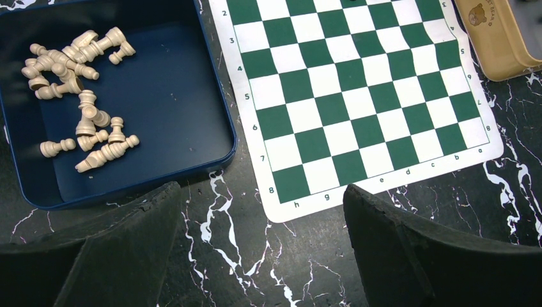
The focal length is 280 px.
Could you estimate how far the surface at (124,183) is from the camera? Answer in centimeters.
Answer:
around 28.9cm
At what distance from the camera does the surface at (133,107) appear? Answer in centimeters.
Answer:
around 30.3cm
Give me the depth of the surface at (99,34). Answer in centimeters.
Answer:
around 30.6cm
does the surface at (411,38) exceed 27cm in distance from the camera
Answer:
yes
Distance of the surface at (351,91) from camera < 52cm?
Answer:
yes
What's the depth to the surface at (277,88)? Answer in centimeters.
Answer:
around 33.1cm
